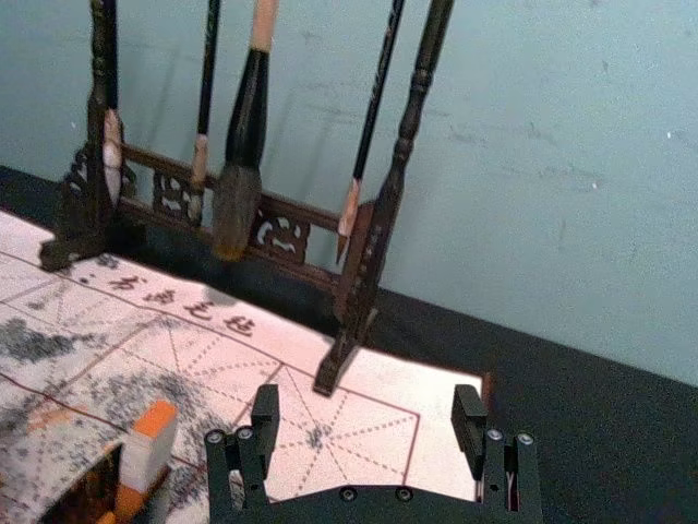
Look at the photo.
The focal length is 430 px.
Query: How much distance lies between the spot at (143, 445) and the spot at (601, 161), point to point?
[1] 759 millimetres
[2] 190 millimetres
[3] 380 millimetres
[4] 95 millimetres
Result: 3
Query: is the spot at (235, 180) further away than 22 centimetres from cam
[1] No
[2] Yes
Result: 2
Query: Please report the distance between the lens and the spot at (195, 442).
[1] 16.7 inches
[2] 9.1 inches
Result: 2
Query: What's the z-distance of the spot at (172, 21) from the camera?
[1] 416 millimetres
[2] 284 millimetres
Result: 1
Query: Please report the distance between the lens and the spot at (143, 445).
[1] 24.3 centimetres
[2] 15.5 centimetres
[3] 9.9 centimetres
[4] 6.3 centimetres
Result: 2
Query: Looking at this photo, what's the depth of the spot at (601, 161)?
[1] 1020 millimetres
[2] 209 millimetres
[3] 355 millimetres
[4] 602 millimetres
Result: 3
